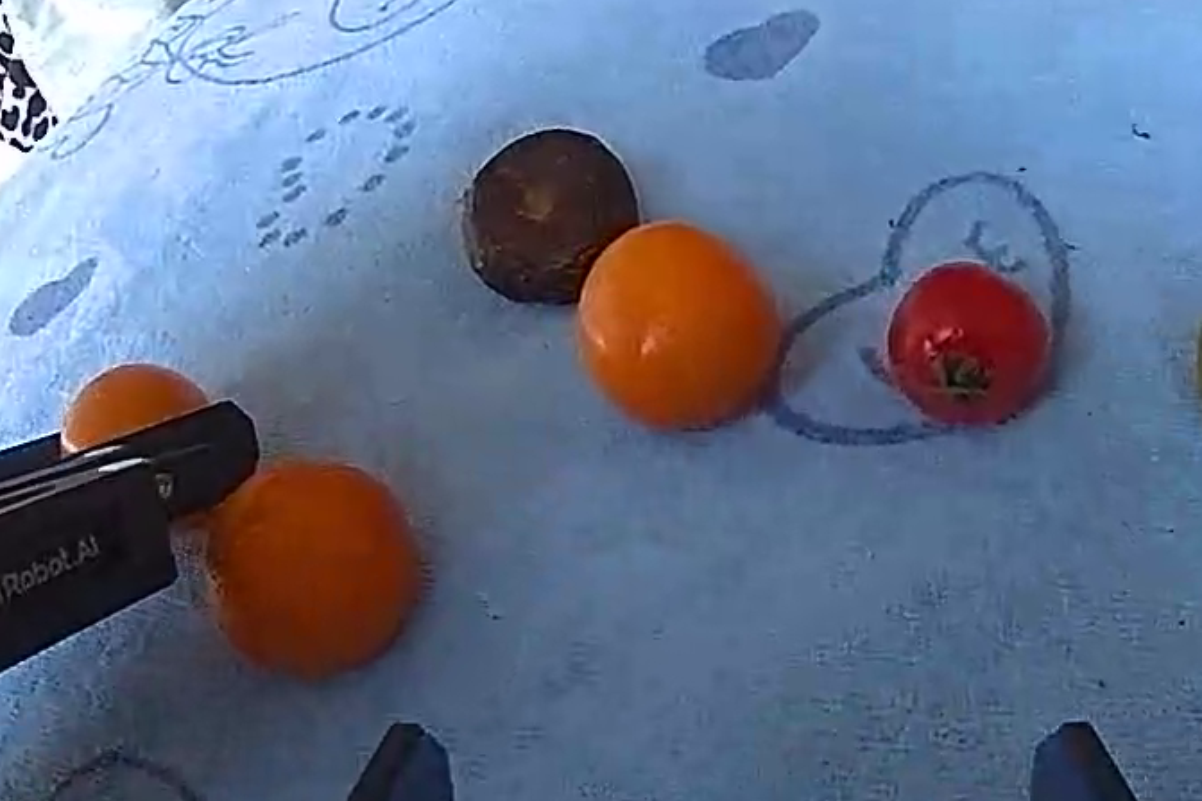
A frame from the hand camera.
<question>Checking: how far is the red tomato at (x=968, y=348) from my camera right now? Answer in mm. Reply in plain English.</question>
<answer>Looking through the camera, the red tomato at (x=968, y=348) is about 181 mm away.</answer>
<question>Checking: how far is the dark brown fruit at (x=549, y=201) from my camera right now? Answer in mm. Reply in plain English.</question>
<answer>Looking through the camera, the dark brown fruit at (x=549, y=201) is about 236 mm away.</answer>
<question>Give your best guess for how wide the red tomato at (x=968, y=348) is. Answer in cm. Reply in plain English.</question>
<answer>The real width of the red tomato at (x=968, y=348) is roughly 2.8 cm.</answer>
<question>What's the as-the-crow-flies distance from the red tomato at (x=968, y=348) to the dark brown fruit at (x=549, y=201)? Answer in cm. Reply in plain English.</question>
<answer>The vector from the red tomato at (x=968, y=348) to the dark brown fruit at (x=549, y=201) has a length of 10.4 cm.</answer>
